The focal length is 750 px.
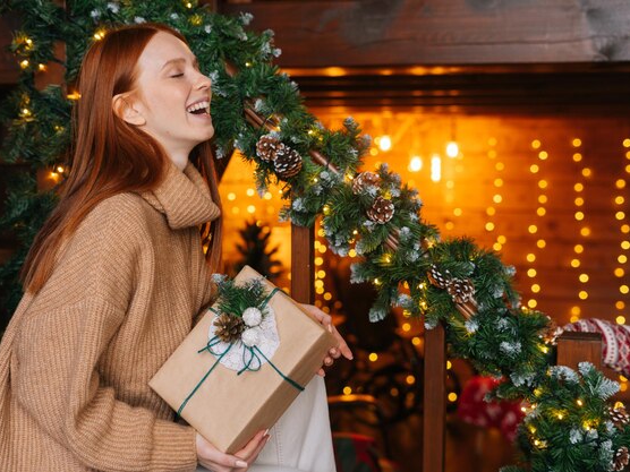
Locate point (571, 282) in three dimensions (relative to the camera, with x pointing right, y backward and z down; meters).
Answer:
(1.62, -4.71, 0.29)

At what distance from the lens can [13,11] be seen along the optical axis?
2382 mm

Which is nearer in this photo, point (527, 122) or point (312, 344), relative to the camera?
point (312, 344)

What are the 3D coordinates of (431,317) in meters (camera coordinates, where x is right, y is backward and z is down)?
(0.25, -1.63, 0.18)

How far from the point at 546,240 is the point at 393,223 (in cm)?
335

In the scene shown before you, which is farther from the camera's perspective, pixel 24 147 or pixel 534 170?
pixel 534 170

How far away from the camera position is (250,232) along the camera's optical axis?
4315 millimetres

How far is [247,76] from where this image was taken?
1.77 metres

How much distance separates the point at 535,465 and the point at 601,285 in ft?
11.3

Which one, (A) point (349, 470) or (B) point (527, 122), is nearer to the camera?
(A) point (349, 470)

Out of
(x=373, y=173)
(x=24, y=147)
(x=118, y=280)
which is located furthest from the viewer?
(x=24, y=147)

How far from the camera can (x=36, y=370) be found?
1223 mm

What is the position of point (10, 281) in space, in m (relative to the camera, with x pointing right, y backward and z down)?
(-0.92, -2.24, 0.14)

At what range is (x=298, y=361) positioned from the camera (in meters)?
1.24

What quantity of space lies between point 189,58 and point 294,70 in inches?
39.9

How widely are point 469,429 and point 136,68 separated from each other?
3.12 m

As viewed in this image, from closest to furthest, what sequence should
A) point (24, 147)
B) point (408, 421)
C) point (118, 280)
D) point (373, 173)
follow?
point (118, 280), point (373, 173), point (24, 147), point (408, 421)

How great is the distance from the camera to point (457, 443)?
153 inches

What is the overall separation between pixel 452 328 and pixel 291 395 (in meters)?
0.49

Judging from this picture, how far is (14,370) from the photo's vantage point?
133 cm

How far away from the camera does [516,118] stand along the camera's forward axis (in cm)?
467

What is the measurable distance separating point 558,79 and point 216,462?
8.45ft

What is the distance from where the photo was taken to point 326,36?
2.46 m
